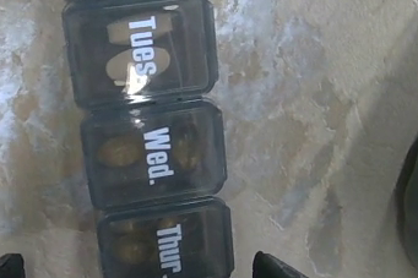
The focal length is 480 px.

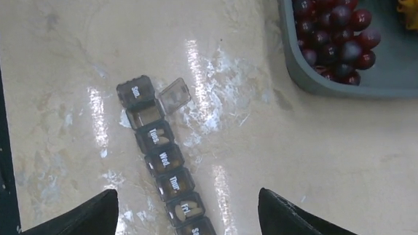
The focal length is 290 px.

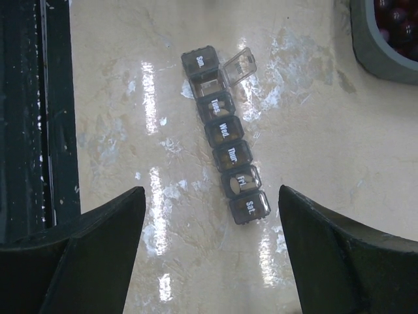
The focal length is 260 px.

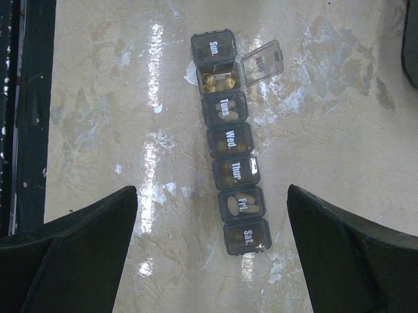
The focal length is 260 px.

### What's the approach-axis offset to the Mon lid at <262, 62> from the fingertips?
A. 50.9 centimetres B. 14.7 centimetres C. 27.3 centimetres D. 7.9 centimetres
B

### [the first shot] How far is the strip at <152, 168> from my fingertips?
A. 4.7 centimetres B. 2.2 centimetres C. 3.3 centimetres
C

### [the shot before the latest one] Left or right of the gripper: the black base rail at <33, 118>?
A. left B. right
A

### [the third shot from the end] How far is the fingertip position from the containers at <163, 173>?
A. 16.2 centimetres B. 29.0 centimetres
A

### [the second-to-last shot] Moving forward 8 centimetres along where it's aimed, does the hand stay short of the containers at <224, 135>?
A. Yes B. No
A

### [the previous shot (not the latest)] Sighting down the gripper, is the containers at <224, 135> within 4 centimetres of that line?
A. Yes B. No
B

